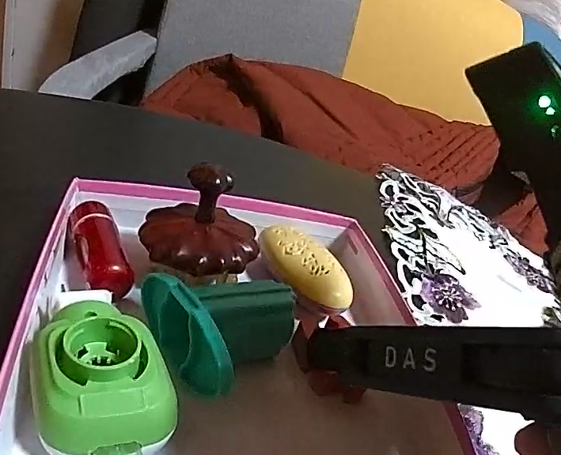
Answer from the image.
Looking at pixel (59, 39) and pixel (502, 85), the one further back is pixel (59, 39).
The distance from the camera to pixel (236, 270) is 251 mm.
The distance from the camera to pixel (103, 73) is 669 mm.
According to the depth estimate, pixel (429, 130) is 878 mm from the camera.
